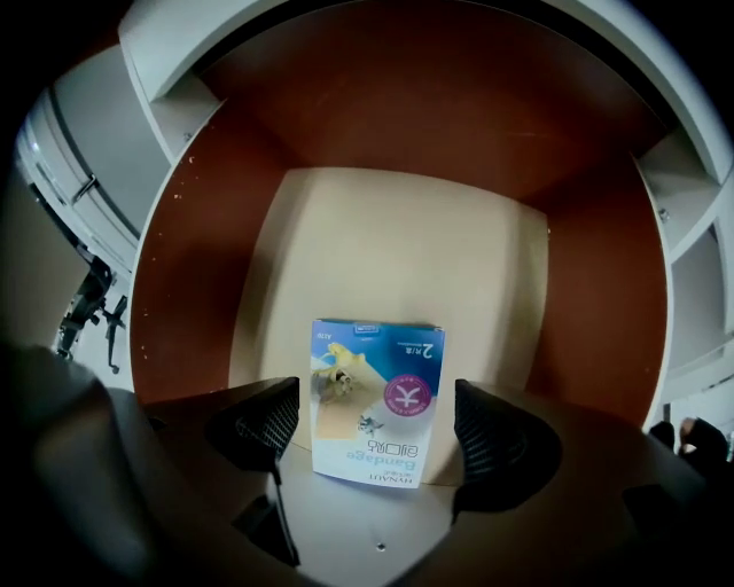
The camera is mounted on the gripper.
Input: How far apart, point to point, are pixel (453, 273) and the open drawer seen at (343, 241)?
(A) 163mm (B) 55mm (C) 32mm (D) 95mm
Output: (D)
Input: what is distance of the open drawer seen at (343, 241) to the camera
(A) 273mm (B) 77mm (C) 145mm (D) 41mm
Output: (C)
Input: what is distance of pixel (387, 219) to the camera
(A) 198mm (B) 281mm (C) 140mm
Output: (C)
